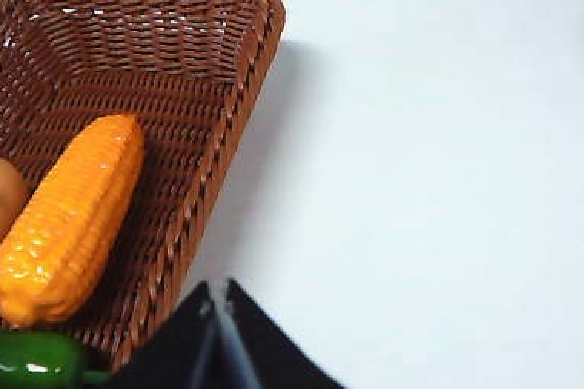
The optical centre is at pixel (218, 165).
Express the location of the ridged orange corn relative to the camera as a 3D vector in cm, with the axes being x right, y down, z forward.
(-7.5, 4.2, 30.8)
